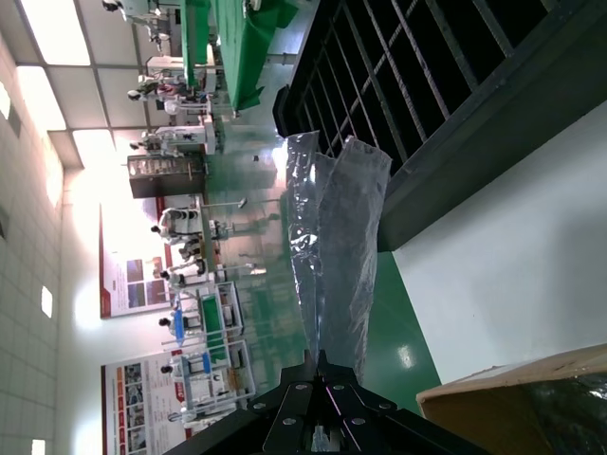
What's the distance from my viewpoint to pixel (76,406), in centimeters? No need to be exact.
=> 612 centimeters.
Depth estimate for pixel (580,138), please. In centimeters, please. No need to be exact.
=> 36 centimeters.
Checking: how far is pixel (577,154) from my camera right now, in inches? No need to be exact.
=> 15 inches.
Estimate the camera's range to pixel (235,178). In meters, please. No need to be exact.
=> 5.59 meters.
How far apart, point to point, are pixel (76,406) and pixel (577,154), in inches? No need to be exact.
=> 302 inches.
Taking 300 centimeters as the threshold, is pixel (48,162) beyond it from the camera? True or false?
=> True.
